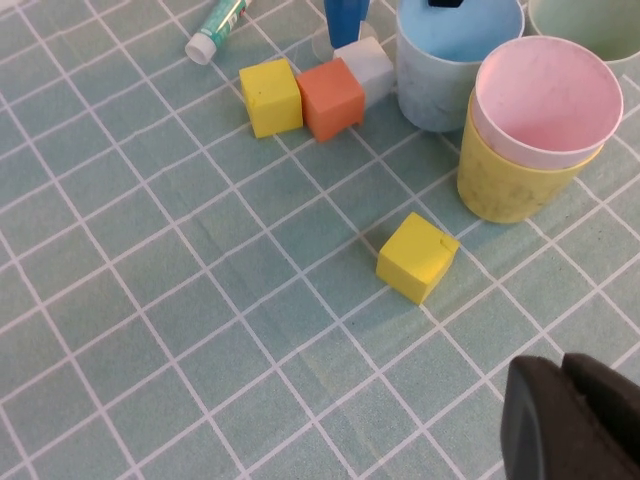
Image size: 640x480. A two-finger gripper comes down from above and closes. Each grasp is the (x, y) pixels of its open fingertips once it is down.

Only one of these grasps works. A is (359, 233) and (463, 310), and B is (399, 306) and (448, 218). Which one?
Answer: A

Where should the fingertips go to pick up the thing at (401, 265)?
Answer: [[377, 240], [452, 293]]

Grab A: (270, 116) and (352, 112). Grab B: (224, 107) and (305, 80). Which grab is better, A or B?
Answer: B

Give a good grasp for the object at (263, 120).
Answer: [[302, 160], [303, 68]]

